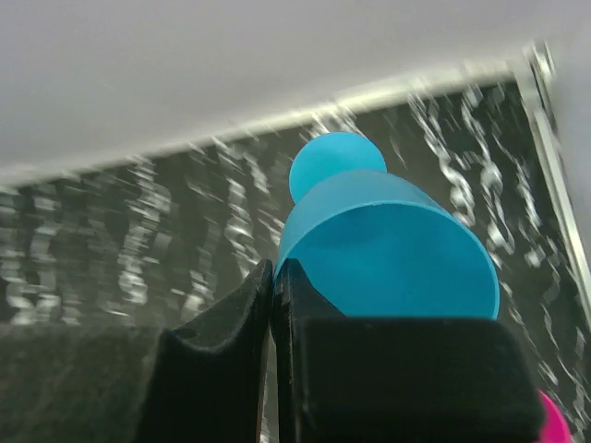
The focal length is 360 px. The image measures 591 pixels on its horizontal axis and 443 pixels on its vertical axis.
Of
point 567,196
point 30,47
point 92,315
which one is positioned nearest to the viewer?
point 30,47

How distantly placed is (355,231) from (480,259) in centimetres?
7.0

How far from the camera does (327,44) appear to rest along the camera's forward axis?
0.385 meters

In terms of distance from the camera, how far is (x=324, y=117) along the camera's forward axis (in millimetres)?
483

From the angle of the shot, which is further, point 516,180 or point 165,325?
point 165,325

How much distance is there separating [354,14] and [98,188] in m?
0.406

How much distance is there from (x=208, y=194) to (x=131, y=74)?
0.558ft

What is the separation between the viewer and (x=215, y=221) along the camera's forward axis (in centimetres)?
48.2

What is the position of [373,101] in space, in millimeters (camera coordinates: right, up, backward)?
(102, 163, -476)

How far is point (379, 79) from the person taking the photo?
0.459 meters

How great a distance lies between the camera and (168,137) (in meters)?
0.499

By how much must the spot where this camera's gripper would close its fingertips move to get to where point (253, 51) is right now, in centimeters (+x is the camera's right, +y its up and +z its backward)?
(-3.6, 19.8, -22.7)

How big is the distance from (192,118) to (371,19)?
0.250m

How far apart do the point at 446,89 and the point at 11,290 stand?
0.655 m

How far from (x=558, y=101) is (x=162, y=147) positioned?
525mm

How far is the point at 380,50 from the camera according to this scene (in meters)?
0.407

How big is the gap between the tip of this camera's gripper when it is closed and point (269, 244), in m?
0.319

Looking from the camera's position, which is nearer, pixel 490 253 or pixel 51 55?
pixel 51 55

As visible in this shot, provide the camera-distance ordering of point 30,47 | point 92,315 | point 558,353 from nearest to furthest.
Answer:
point 30,47 → point 558,353 → point 92,315

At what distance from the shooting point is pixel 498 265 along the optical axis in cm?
42.5

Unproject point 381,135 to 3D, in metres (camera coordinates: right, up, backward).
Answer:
(0.111, 0.116, -0.469)

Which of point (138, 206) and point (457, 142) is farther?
point (138, 206)

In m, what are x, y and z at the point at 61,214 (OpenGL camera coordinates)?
(-0.336, 0.015, -0.515)

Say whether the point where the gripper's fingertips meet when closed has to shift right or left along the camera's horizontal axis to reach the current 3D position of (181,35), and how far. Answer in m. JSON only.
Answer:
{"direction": "left", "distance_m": 0.101}

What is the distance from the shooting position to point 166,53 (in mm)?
359

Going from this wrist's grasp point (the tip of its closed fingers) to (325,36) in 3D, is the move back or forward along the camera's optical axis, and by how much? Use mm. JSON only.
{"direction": "forward", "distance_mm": 223}

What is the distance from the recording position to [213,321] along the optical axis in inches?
3.33
